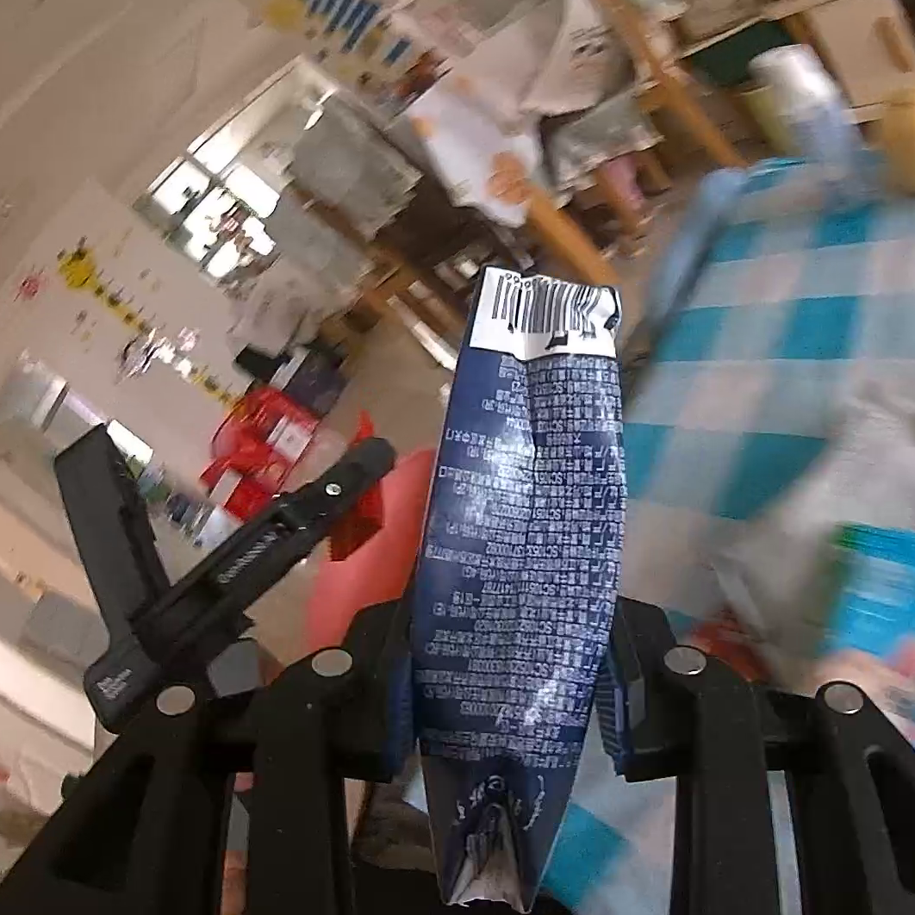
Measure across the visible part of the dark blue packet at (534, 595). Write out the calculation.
Physical span ≈ 3.4 cm
Opposite edges: (416, 576), (613, 609)
Apparent span = √((613 - 416)² + (609 - 576)²) = 200 px
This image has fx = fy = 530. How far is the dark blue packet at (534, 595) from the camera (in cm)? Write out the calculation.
Depth = focal length · physical span / apparent span = 530 · 3.4 / 200 = 9.0 cm
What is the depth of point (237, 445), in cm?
276.9
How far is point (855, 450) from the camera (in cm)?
20.9
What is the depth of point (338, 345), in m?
3.506
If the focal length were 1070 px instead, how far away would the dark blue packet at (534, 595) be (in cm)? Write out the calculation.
Depth = focal length · physical span / apparent span = 1070 · 3.4 / 200 = 18.2 cm
